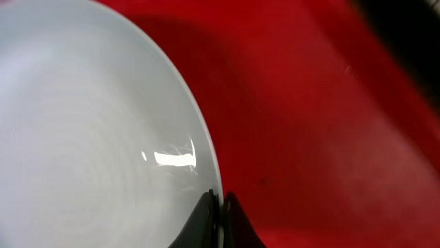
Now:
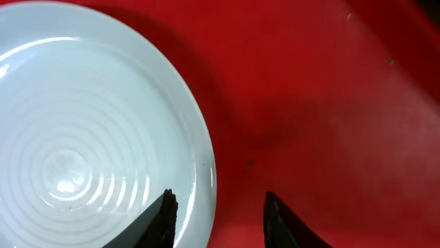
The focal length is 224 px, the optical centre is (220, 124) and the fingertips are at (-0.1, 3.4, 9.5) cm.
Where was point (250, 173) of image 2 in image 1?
[261, 190]
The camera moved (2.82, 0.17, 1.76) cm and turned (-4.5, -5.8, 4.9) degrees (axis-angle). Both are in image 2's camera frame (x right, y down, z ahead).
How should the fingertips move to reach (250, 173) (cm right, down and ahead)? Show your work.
In image 1: (261, 190)
Lens distortion: small
Without the rotation = (261, 190) rotated by (4.5, 5.8, -4.9) degrees = (289, 168)
Disparity in x = 289 - 250 = 39 px
Pixels from centre = 289 - 220 = 69 px
Depth = (focal length · move right - pixels from centre · move ahead) / disparity = (224 · 2.82 - 69 · 1.76) / 39 = (631.68 - 121.44) / 39 = 510.24 / 39 = 13.1 cm
Right of the camera = (x - centre x) · depth / focal length = (250 - 220) · 13.1 / 224 = 1.8 cm
Down from the camera = (y - centre y) · depth / focal length = (173 - 124) · 13.1 / 224 = 2.9 cm
Offset = (right, down, depth) - fingertips = (1.8, 2.9, 13.1) - (-0.1, 3.4, 9.5) = (1.9, -0.5, 3.6) cm
Between the fingers? no
